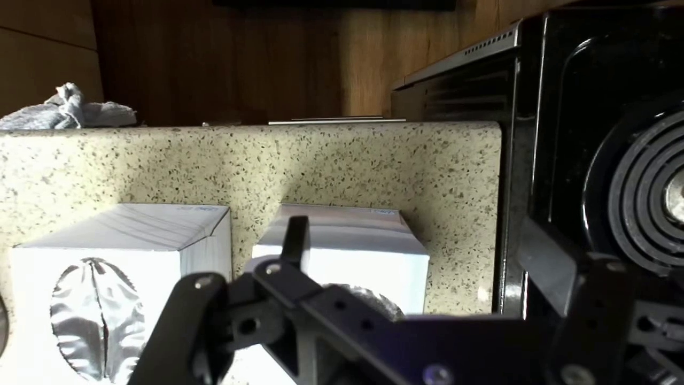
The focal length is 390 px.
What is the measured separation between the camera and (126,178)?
382mm

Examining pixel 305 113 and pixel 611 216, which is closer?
pixel 611 216

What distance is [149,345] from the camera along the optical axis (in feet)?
0.279

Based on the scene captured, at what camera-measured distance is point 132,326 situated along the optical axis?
0.896ft

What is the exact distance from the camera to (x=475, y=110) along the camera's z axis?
0.455 meters

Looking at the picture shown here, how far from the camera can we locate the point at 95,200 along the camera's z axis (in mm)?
385

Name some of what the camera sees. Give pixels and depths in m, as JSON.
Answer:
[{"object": "counter", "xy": [320, 160], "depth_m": 0.381}, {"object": "towel", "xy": [69, 115], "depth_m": 0.445}, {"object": "stove", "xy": [641, 192], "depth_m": 0.325}]

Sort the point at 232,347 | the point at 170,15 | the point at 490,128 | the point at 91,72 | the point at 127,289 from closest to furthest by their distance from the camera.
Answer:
the point at 232,347, the point at 127,289, the point at 490,128, the point at 91,72, the point at 170,15

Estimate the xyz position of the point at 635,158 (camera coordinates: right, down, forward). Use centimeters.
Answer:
(23.7, -2.9, 32.0)

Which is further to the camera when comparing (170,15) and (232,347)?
(170,15)

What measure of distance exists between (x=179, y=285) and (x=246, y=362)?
13.53 inches

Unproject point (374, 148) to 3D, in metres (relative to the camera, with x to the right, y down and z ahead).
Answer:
(0.029, -0.044, 0.379)

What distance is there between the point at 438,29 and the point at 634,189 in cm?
95.9

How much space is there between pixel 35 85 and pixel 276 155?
794mm

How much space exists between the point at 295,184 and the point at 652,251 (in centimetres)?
32.1

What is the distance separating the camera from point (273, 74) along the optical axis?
117.6 cm

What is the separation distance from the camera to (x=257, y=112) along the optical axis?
1200mm

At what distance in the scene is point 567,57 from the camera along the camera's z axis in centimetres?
30.9
